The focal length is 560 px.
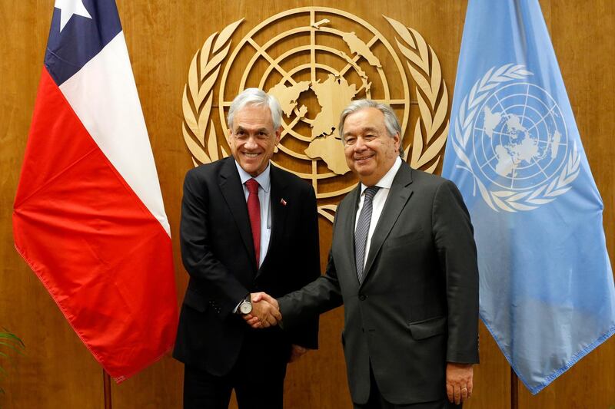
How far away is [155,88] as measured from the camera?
2709 millimetres

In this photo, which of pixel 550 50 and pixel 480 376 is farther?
pixel 480 376

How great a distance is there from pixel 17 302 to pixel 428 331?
2043 millimetres

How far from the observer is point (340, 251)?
1.91 m

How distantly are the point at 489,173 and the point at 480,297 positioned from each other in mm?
499

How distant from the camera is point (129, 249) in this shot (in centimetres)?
228

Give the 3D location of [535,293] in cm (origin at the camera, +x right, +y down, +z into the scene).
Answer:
(89, 35, 221)

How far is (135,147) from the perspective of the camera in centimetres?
233

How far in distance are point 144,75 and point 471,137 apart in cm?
155

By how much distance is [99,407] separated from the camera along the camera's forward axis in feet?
9.04

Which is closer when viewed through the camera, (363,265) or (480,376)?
(363,265)

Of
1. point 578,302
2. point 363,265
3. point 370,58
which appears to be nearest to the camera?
point 363,265

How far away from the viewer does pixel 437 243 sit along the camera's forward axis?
5.65 ft

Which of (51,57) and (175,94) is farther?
(175,94)

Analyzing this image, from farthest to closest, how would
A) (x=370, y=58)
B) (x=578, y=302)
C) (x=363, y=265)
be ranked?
(x=370, y=58) → (x=578, y=302) → (x=363, y=265)

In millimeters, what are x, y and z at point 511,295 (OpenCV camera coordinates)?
(807, 359, 2227)

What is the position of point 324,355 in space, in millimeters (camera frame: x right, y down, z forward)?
(81, 741, 2758)

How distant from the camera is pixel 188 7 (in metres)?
2.70

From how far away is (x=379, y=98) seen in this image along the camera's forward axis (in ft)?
8.89

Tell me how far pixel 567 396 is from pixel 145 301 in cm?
207

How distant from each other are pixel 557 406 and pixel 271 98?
205cm

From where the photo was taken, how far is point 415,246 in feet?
5.70

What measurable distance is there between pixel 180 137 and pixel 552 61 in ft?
5.51
